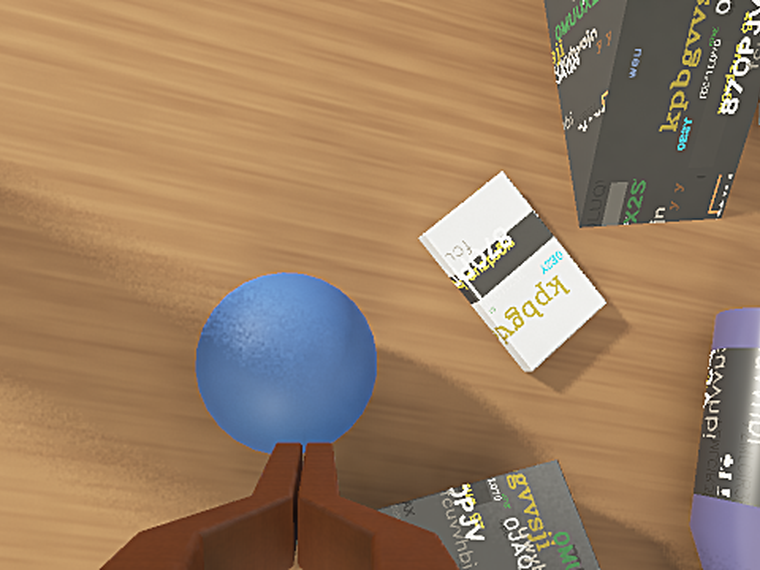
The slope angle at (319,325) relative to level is 23°.
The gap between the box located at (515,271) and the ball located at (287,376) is 5 centimetres.
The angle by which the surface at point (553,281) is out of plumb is 90°.
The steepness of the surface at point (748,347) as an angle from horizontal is 68°.
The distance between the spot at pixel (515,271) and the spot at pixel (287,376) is 11 centimetres.
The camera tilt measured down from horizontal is 73°.
